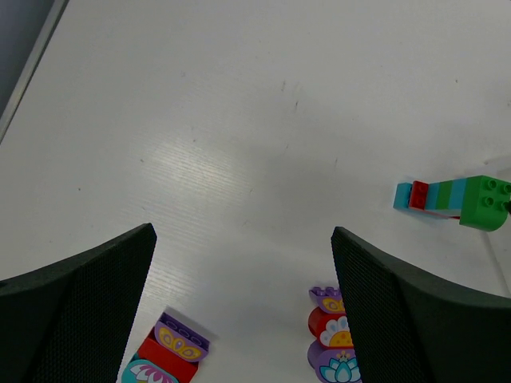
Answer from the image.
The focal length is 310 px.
Q1. If this photo were flipped horizontally, would the green brick at pixel <487, 193> appear on the left or right side of the gripper?
A1. left

Q2. Would a sideways shift to the camera's right take the gripper toward or away from the red lego at pixel <419, 187>?
A2. toward

Q3. Suppose a hand presses on the camera-view right side of the red lego at pixel <419, 187> and shoves it sideways; will the red lego at pixel <419, 187> go away from the gripper or toward the gripper?
A3. toward the gripper

